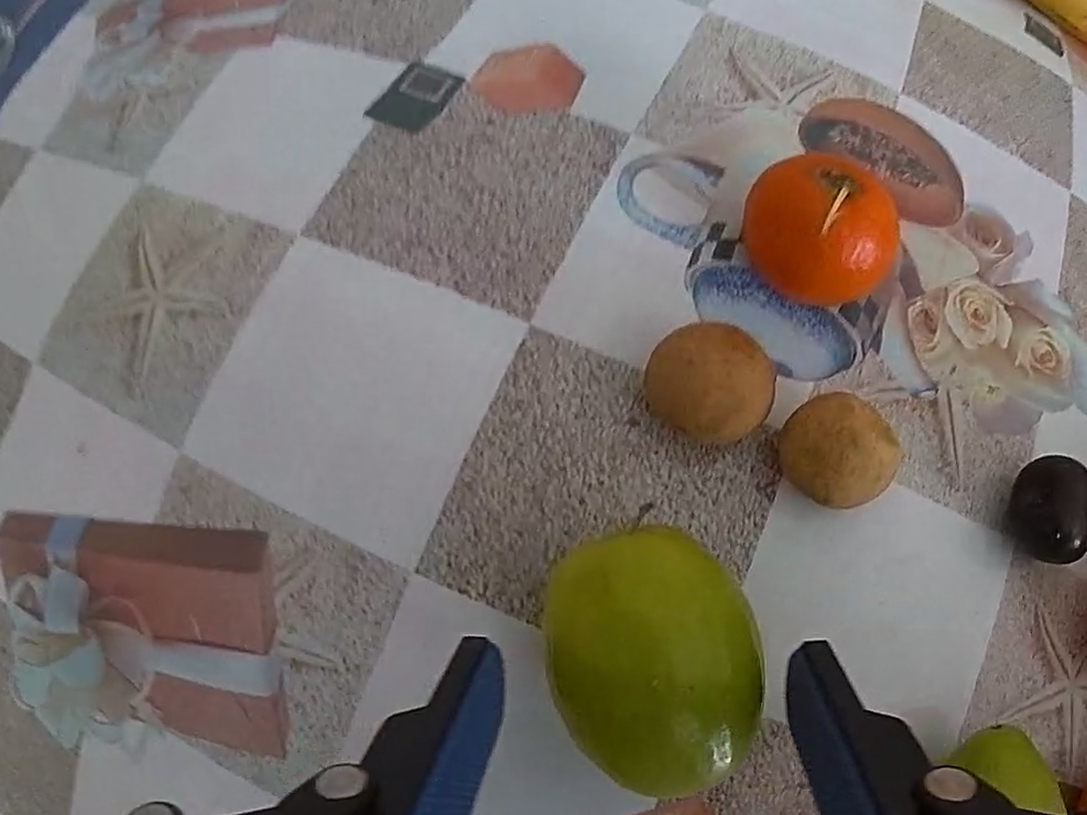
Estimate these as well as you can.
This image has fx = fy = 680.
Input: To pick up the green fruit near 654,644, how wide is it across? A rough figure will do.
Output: about 4 cm
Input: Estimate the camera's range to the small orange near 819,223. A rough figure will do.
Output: about 13 cm
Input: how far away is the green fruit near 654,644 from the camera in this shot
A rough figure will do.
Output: about 10 cm
